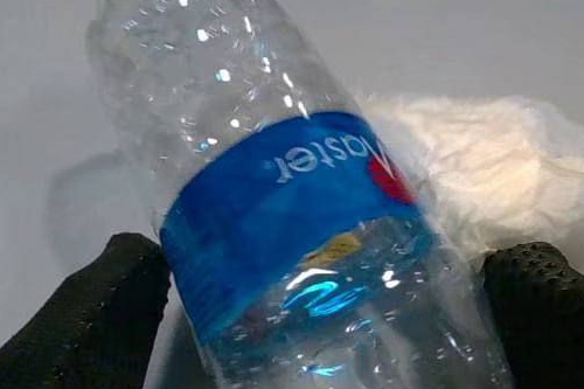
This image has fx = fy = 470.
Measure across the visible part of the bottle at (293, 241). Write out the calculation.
True size ≈ 4.5 cm
Opposite edges: (178, 286), (412, 196)
Size in pixels = sqrt((412 - 178)^2 + (286 - 196)^2) = 251 px
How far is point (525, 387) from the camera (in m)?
0.079
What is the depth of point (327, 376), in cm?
7.0
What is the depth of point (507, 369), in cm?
8.3
